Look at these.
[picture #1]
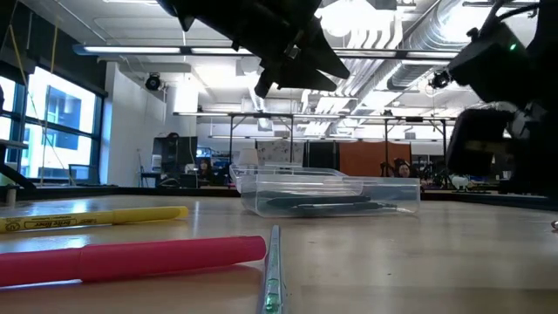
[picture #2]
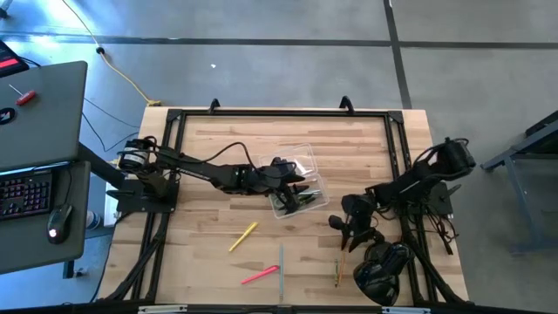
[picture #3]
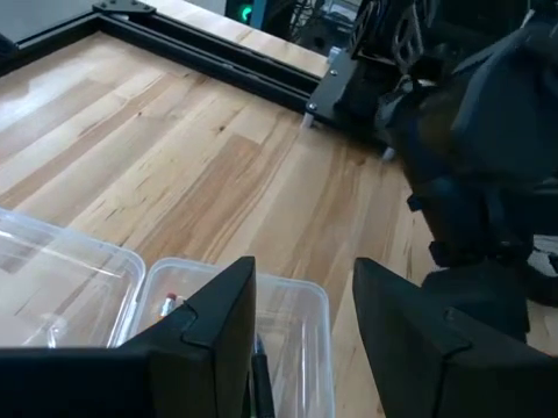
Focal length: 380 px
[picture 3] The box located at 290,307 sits 29 centimeters from the camera.
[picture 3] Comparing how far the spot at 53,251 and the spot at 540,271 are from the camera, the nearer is the spot at 53,251.
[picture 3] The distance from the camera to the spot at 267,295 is 30 centimeters.
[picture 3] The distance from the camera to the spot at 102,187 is 33 centimeters.
